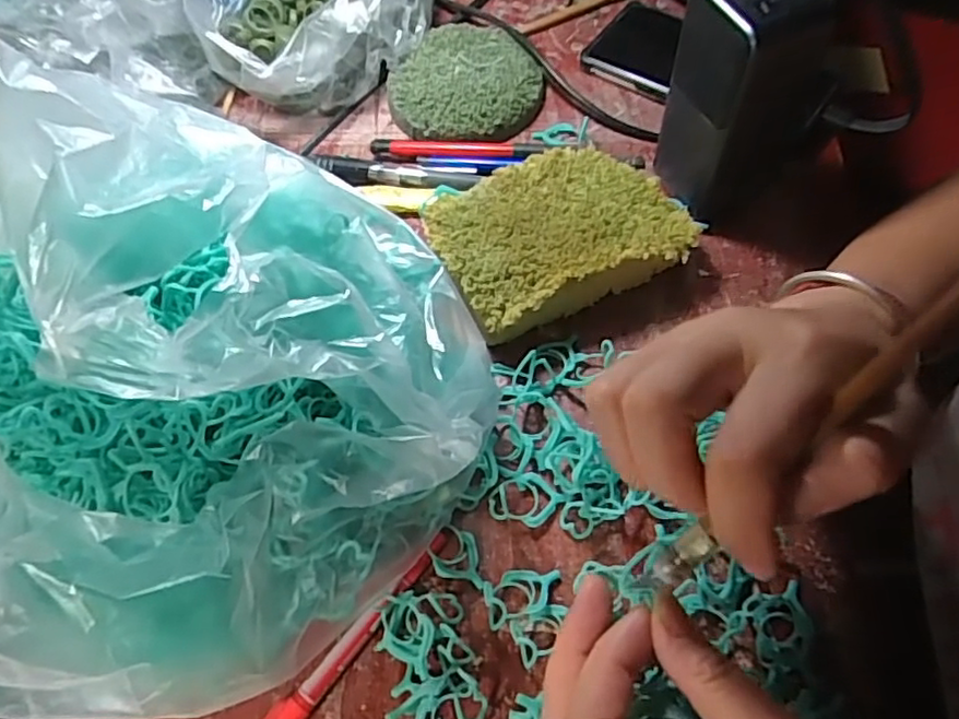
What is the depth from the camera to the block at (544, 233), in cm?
39.0
